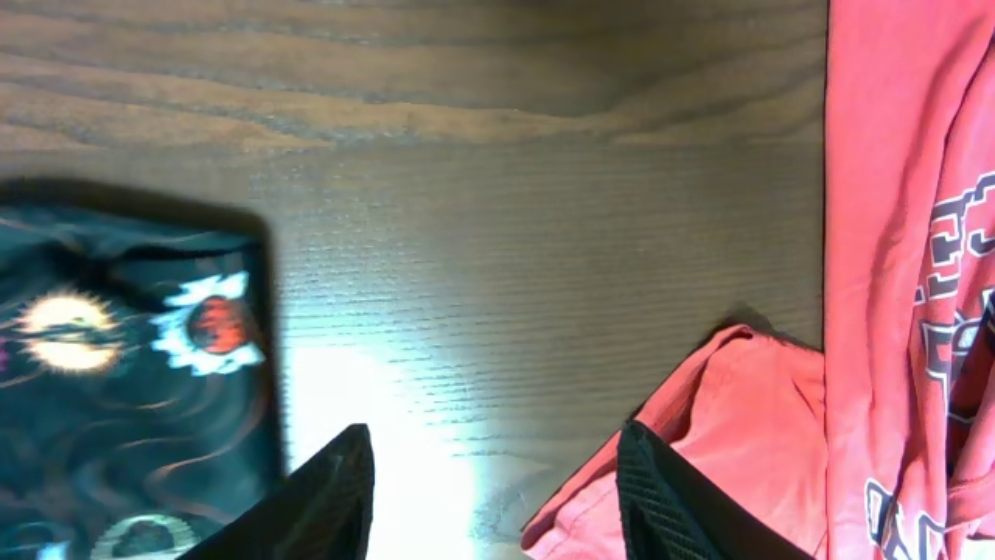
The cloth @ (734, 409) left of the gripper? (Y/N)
N
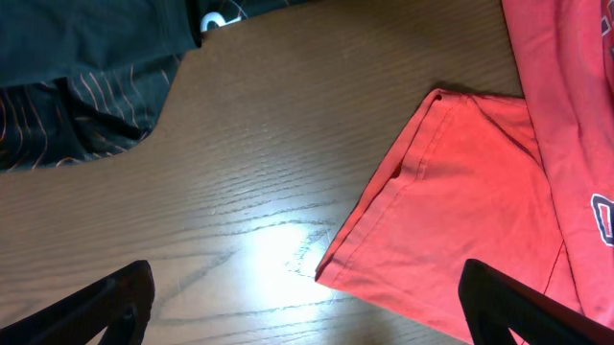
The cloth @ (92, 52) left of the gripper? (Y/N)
Y
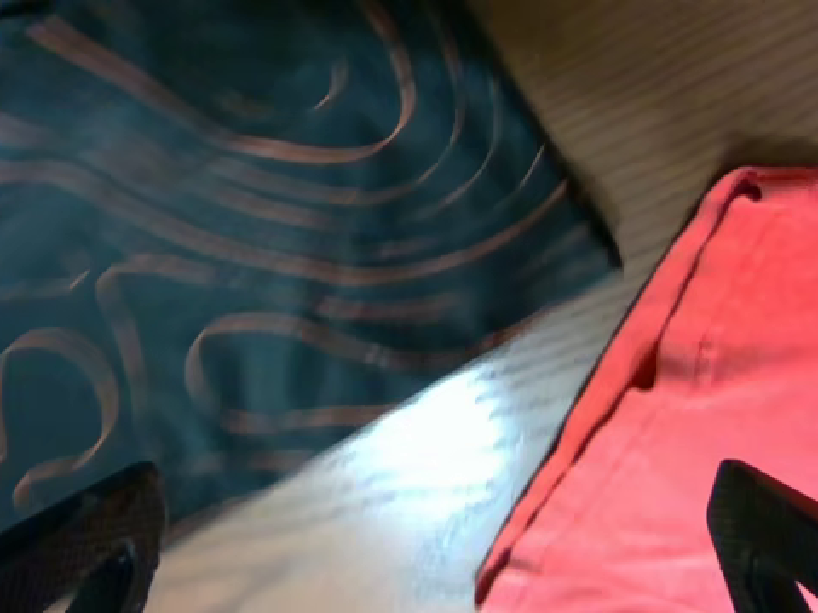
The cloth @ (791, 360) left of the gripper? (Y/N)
N
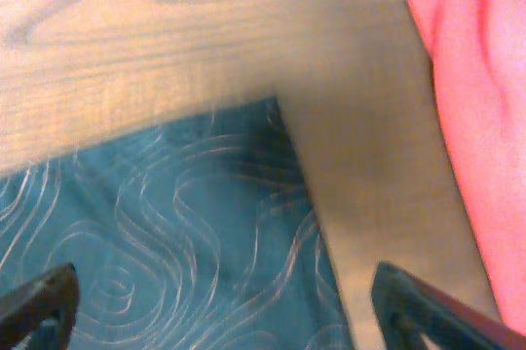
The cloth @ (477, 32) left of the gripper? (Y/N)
N
